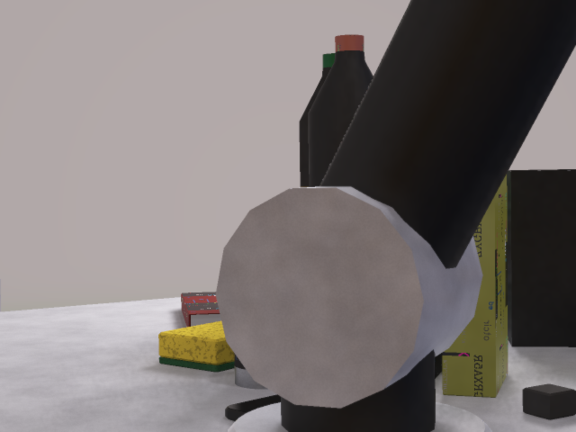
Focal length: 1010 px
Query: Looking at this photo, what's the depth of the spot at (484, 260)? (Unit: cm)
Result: Around 76.0 centimeters
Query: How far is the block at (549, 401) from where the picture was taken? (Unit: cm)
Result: Around 69.1 centimeters
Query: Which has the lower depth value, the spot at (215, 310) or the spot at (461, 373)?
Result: The spot at (461, 373)
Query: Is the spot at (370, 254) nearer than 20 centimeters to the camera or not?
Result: No
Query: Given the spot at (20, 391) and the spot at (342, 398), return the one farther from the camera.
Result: The spot at (20, 391)
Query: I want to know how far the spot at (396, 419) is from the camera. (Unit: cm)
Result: Around 51.5 centimeters
